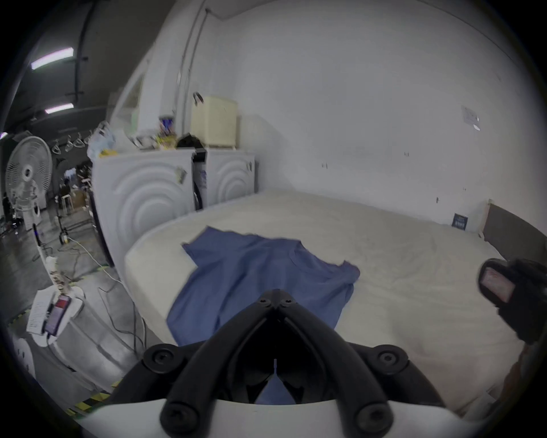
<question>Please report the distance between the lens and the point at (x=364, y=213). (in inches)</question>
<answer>34.5 inches</answer>
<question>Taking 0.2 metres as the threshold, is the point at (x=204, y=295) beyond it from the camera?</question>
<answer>yep</answer>
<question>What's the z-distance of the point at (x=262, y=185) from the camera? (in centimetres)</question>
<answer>155.5 centimetres</answer>
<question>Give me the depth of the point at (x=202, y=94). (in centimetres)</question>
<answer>146.7 centimetres</answer>
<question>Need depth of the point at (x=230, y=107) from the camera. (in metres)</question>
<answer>1.210 metres</answer>
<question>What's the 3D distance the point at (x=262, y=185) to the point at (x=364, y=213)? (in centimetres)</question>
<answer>98.5 centimetres</answer>
